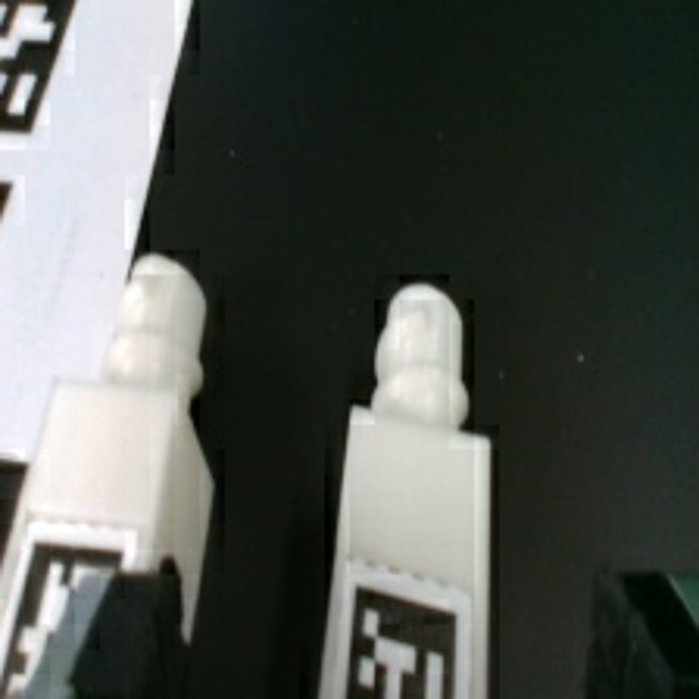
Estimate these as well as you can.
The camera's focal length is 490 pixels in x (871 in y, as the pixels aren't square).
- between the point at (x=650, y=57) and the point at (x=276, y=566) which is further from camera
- The point at (x=650, y=57).
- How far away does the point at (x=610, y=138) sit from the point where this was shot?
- 0.174m.
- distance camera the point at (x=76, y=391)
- 0.113m.
